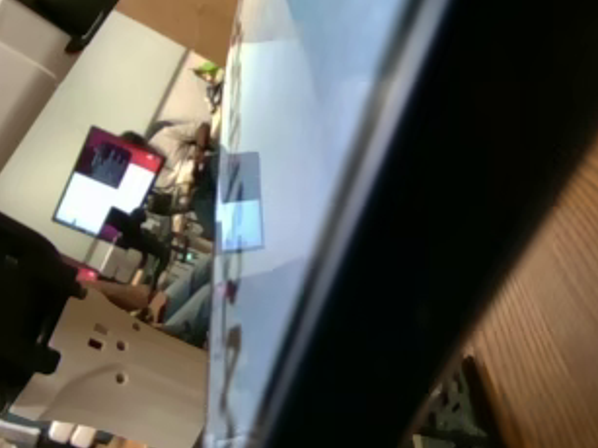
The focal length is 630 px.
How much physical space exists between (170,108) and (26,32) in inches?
151.18

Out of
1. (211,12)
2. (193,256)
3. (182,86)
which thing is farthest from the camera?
(182,86)

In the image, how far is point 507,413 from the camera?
52.6 centimetres

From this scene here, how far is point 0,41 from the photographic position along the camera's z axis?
19.5 centimetres

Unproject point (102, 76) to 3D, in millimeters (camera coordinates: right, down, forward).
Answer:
(-1166, -873, 3677)

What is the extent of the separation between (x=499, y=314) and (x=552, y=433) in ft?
0.426

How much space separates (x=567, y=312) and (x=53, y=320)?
0.386 m

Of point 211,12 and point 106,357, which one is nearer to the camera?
point 106,357

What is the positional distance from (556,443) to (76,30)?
17.24 inches

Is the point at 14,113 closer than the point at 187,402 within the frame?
Yes

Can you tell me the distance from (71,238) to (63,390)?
111.61 inches

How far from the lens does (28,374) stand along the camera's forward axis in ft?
1.062

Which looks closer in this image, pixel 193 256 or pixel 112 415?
pixel 112 415

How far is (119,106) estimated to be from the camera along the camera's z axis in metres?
3.779

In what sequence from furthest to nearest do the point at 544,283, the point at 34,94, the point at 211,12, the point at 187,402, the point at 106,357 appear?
the point at 211,12 > the point at 544,283 > the point at 187,402 > the point at 106,357 > the point at 34,94

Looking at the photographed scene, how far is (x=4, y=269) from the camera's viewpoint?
33.2 cm

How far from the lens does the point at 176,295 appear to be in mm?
2195

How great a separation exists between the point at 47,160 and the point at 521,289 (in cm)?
344.8

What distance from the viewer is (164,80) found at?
381.9 cm

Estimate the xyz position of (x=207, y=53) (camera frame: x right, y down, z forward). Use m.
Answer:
(-0.121, -0.225, 0.818)

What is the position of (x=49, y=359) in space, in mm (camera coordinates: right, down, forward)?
(-129, 70, 331)

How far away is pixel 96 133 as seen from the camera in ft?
9.137

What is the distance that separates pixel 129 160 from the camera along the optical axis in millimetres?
2841
